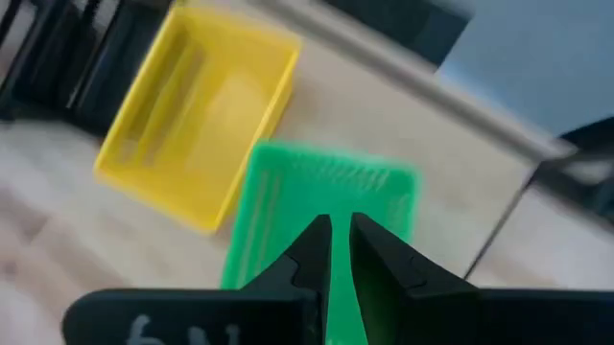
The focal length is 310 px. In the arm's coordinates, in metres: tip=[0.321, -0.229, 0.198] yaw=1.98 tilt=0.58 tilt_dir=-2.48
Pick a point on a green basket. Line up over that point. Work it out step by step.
Green basket: at (275, 212)
Going straight down, the gripper lands at: (354, 233)
Gap right in the picture ~ -0.056 m
Gap up in the picture ~ 0.014 m
Picture right, in the arm's axes = (cos(yaw), sin(yaw)) = (cos(1.98), sin(1.98)) = (-0.398, 0.917)
Picture up, in the arm's axes = (-sin(yaw), cos(yaw)) = (-0.917, -0.398)
Move = gap right * picture right + gap up * picture up = -0.056 * (-0.398, 0.917) + 0.014 * (-0.917, -0.398) = (0.009, -0.057) m
Target = tip + move = (0.321, -0.229) + (0.009, -0.057) = (0.330, -0.286) m
Distance to move = sqrt(0.009**2 + (-0.057)**2) = 0.058 m
Lined up to begin with (within 0.02 m)? 0.058 >= 0.02, so no
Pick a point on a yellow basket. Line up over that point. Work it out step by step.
Yellow basket: at (205, 101)
Going straight down, the gripper lands at: (354, 233)
Gap right in the picture ~ -0.142 m
Gap up in the picture ~ 0.127 m
Picture right, in the arm's axes = (cos(yaw), sin(yaw)) = (cos(1.98), sin(1.98)) = (-0.398, 0.917)
Picture up, in the arm's axes = (-sin(yaw), cos(yaw)) = (-0.917, -0.398)
Move = gap right * picture right + gap up * picture up = -0.142 * (-0.398, 0.917) + 0.127 * (-0.917, -0.398) = (-0.060, -0.181) m
Target = tip + move = (0.321, -0.229) + (-0.060, -0.181) = (0.261, -0.410) m
Distance to move = sqrt((-0.060)**2 + (-0.181)**2) = 0.191 m
Lined up to begin with (within 0.02 m)? 0.191 >= 0.02, so no
